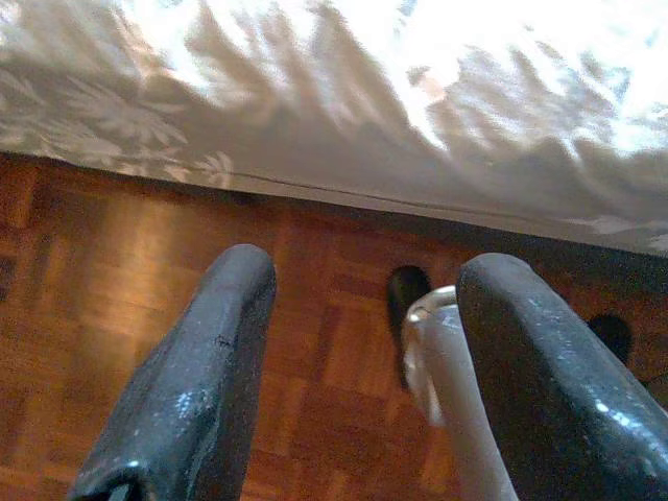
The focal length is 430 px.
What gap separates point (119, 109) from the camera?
316 mm

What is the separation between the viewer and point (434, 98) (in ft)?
0.840

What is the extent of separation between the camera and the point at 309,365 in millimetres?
688

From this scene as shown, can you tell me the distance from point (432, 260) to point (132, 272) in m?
0.499

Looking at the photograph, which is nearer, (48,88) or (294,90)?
(294,90)

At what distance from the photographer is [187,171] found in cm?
42.2

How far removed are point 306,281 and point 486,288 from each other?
1.992 ft

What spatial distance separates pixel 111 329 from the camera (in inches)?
27.52

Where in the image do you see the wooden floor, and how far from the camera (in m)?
(124, 271), 0.698 m

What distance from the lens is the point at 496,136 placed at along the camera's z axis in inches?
10.22

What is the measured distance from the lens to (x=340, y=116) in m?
0.270

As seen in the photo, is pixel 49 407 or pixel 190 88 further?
pixel 49 407

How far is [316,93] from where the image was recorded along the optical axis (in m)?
0.264

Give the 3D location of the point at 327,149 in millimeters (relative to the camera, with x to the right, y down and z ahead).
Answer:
(-5, -72, 302)

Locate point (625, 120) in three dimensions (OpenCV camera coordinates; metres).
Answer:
(0.172, -0.075, 0.242)

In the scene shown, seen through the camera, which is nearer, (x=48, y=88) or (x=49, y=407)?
(x=48, y=88)

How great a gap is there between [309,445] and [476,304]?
0.680 m

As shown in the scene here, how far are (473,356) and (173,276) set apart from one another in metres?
0.669
